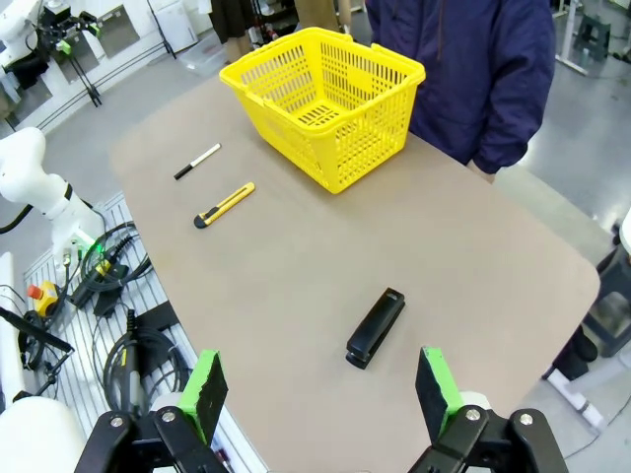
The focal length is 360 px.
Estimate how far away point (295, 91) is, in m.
0.790
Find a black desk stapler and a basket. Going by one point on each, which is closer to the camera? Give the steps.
Black desk stapler: pixel (362, 345), depth ~ 45.6 cm
Basket: pixel (329, 99), depth ~ 82.2 cm
Comparison: 45.6 < 82.2
Answer: black desk stapler
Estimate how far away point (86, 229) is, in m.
0.887
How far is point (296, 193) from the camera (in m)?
0.690
